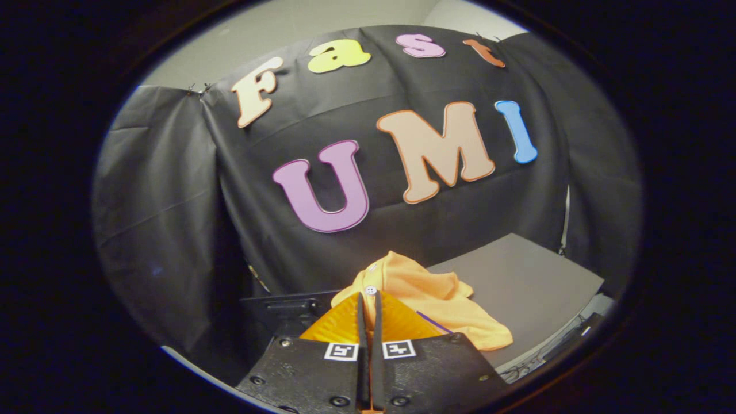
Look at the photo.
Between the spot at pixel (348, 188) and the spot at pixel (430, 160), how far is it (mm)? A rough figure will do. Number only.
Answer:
255
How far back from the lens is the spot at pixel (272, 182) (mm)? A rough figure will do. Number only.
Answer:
533
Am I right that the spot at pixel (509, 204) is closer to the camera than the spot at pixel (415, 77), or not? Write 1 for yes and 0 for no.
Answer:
0
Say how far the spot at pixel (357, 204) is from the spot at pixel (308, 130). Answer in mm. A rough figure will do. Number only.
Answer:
299
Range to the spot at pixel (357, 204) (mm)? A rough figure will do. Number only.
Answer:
547
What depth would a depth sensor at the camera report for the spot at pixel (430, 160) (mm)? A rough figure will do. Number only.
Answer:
506
